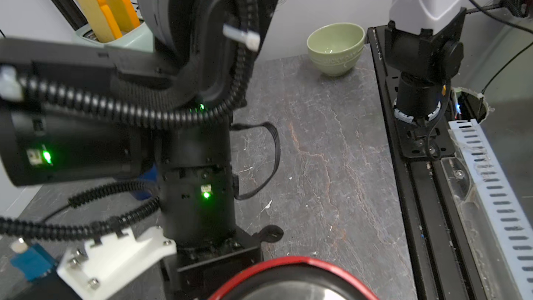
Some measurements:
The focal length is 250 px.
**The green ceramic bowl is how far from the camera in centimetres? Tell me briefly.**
Looking through the camera, the green ceramic bowl is about 54.3 centimeters away.

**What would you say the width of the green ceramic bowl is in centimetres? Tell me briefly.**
The green ceramic bowl is approximately 10.3 centimeters in width.

